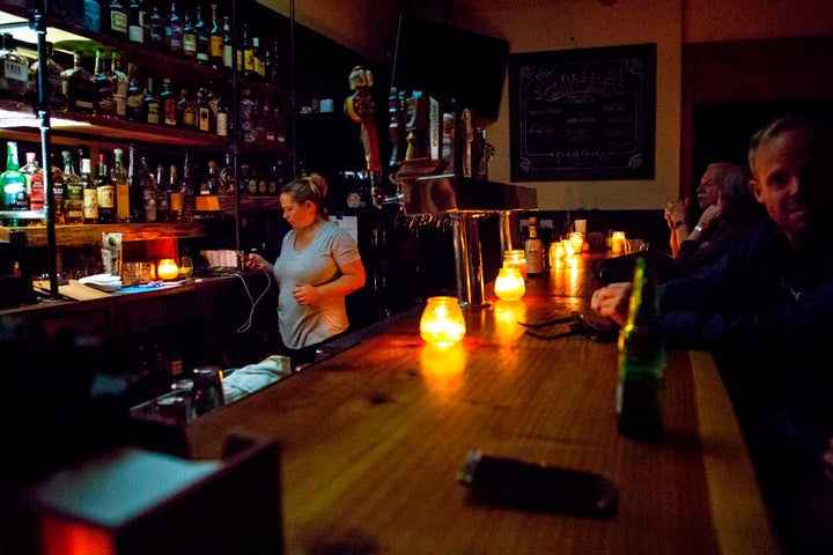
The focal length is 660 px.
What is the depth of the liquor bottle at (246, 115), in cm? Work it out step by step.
Edges: (247, 89), (247, 142)
Physical size ≈ 32.4 cm
Size in pixels = 142 − 89 = 53 px
Depth = focal length × physical size / size in pixels = 660 × 32.4 / 53 = 403.5 cm
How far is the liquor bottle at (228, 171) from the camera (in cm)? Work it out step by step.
Edges: (226, 153), (228, 194)
Physical size ≈ 25.7 cm
Size in pixels = √((228 − 226)² + (194 − 153)²) = 41 px
Depth = focal length × physical size / size in pixels = 660 × 25.7 / 41 = 413.7 cm
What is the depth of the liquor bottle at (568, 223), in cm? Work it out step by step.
Edges: (567, 210), (567, 234)
Physical size ≈ 20.7 cm
Size in pixels = 234 − 210 = 24 px
Depth = focal length × physical size / size in pixels = 660 × 20.7 / 24 = 569.2 cm
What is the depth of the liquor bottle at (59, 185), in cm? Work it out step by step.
Edges: (56, 156), (61, 223)
Physical size ≈ 30.9 cm
Size in pixels = √((61 − 56)² + (223 − 156)²) = 67 px
Depth = focal length × physical size / size in pixels = 660 × 30.9 / 67 = 304.4 cm
